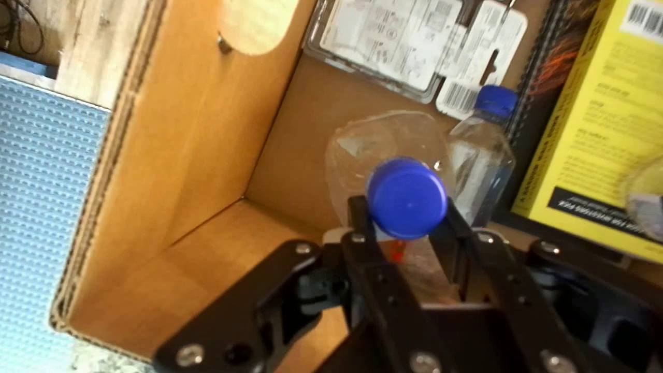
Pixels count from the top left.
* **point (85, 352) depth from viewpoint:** 27.5 centimetres
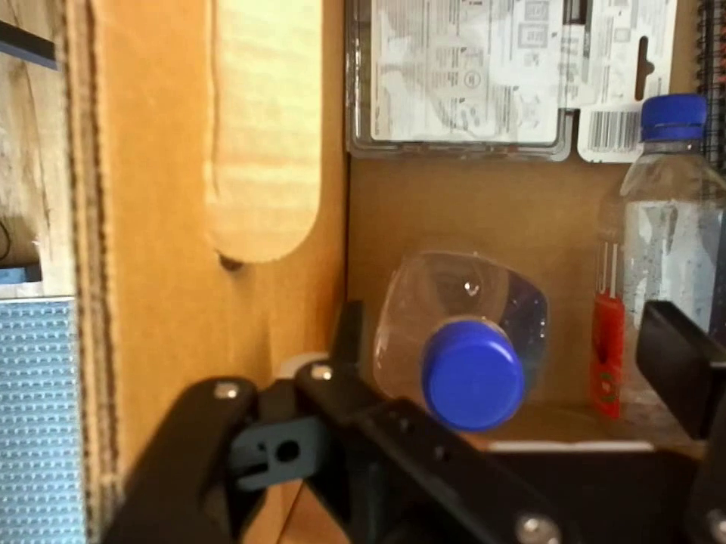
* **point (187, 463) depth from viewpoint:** 9.2 centimetres
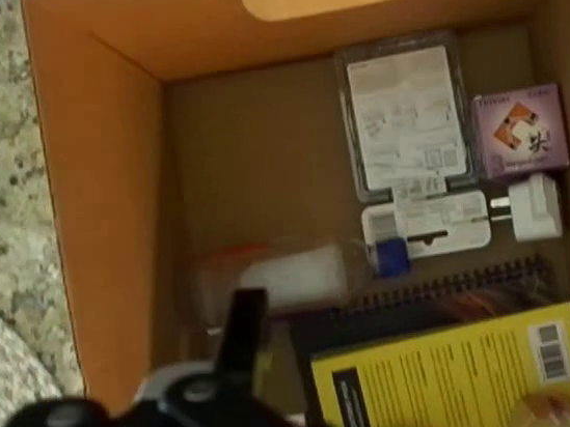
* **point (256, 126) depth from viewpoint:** 64.5 centimetres
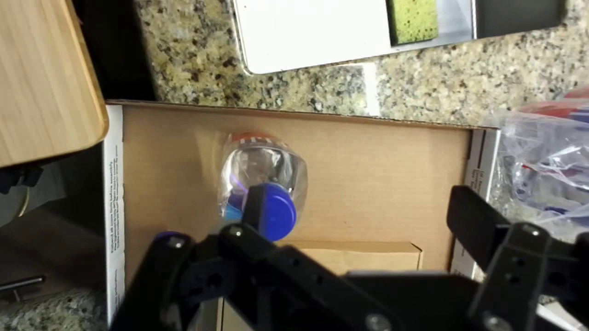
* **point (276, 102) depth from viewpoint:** 36.5 centimetres
